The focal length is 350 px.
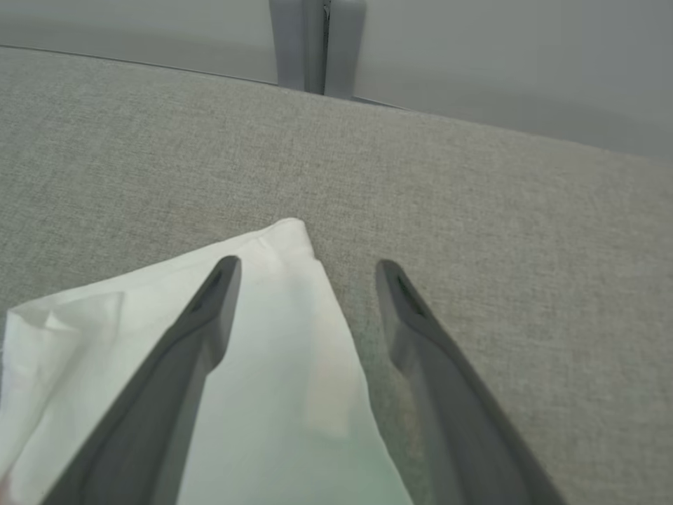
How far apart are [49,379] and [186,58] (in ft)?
1.624

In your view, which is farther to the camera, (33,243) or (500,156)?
(500,156)

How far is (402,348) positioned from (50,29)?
2.176 feet

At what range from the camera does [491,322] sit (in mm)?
139

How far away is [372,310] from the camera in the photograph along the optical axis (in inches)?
5.33

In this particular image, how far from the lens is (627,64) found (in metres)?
0.369

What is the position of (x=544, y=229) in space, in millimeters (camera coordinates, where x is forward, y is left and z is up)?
(158, -92, 10)

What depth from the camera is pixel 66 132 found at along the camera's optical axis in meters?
0.154

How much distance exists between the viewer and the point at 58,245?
0.132 meters

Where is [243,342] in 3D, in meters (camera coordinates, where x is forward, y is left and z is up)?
(0.125, 0.035, -0.033)

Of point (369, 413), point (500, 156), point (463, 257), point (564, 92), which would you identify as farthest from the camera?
point (564, 92)

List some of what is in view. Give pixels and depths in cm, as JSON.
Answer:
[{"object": "sleeve", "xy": [284, 351], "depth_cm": 12.5}, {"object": "post", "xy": [317, 43], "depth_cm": 42.1}]

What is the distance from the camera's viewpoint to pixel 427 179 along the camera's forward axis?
0.535 feet

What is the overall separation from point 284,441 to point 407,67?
1.479 feet

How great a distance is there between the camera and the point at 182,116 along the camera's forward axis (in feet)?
0.537

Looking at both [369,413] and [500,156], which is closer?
[369,413]

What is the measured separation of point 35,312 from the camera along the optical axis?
0.107 meters

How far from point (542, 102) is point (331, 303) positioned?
459mm
